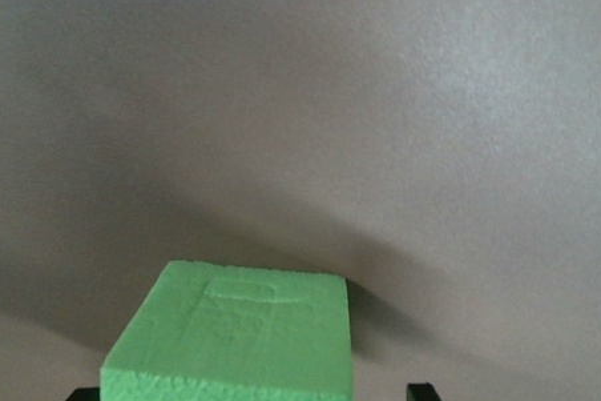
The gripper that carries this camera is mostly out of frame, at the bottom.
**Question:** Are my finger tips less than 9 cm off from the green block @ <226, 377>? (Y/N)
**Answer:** Y

